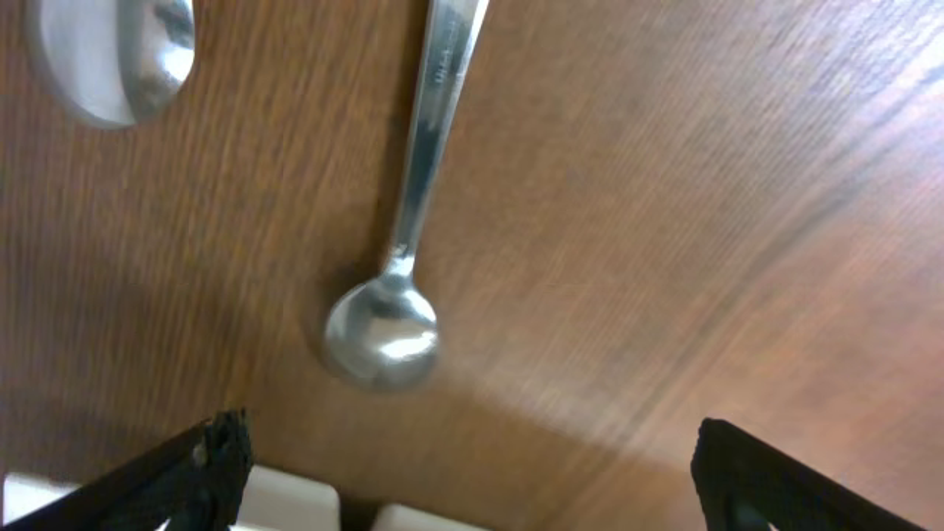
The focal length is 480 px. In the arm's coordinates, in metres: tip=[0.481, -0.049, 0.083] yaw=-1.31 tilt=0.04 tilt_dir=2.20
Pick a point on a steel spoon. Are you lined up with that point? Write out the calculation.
Steel spoon: at (109, 44)
Where the gripper would land: (478, 257)
Gap right in the picture ≈ -0.106 m
Gap up in the picture ≈ 0.071 m
Picture right, in the arm's axes = (cos(yaw), sin(yaw)) = (cos(-1.31), sin(-1.31)) = (0.258, -0.966)
Picture up, in the arm's axes = (-sin(yaw), cos(yaw)) = (0.966, 0.258)
Move = gap right × picture right + gap up × picture up = -0.106 × (0.258, -0.966) + 0.071 × (0.966, 0.258) = (0.041, 0.121) m
Target = tip + move = (0.481, -0.049) + (0.041, 0.121) = (0.522, 0.072) m
Length of the move = √(0.041² + 0.121²) = 0.128 m
Lined up (within 0.02 m)? 0.128 ≥ 0.02, so no
